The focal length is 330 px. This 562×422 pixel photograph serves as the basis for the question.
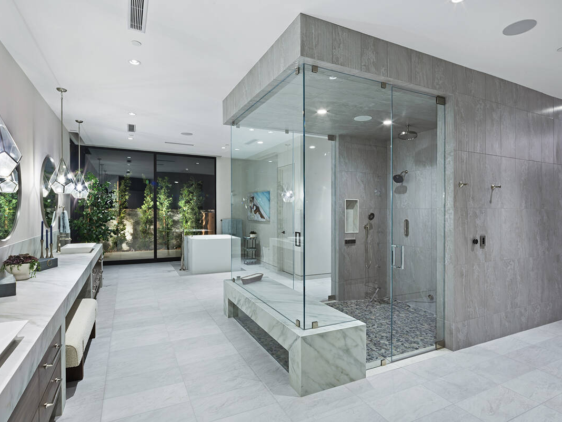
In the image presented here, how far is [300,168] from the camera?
273 centimetres

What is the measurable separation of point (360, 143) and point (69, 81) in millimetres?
3226

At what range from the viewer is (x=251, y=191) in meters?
3.63

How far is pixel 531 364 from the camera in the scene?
288 centimetres

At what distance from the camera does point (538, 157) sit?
12.5 ft

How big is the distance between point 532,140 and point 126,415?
15.4 feet

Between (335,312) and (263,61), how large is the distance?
2.29m

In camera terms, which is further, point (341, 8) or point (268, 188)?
point (268, 188)

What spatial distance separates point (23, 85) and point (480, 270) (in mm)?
5019

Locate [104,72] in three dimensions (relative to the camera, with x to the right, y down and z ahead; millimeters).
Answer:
(-1825, -1435, 3433)

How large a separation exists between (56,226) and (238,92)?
3332 millimetres

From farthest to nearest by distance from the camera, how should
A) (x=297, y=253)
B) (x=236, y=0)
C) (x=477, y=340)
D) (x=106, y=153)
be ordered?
1. (x=106, y=153)
2. (x=477, y=340)
3. (x=297, y=253)
4. (x=236, y=0)

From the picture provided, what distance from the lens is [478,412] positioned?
7.26ft

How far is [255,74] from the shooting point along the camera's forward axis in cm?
321

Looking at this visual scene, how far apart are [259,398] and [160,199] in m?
6.59

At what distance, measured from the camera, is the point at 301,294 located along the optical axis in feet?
8.74

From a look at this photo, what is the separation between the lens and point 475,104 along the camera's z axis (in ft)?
10.9

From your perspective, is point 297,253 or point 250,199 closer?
point 297,253

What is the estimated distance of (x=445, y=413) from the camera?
2191mm

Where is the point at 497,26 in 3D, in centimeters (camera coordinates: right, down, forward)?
(163, -138, 250)

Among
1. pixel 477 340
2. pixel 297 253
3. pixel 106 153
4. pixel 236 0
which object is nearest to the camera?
pixel 236 0

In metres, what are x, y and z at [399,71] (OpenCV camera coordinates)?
(1.01, -1.19, 2.84)

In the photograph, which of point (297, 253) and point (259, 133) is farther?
point (259, 133)
